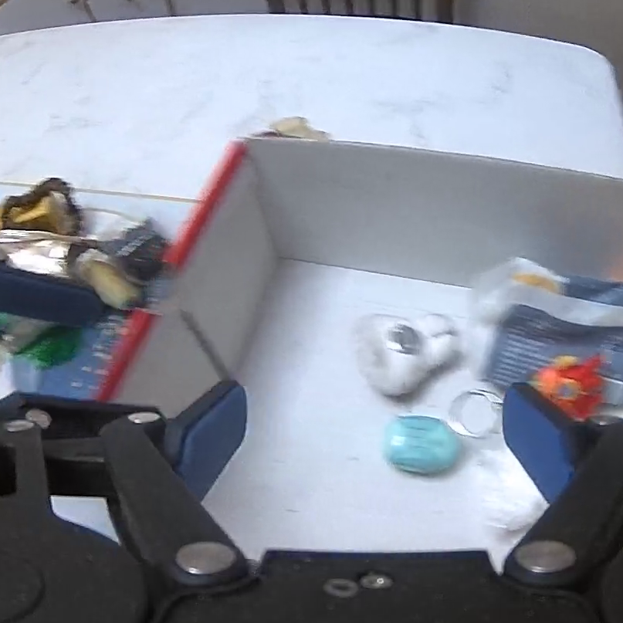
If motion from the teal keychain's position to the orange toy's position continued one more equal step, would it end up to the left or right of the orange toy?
Right
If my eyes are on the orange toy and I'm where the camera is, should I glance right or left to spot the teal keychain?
Left
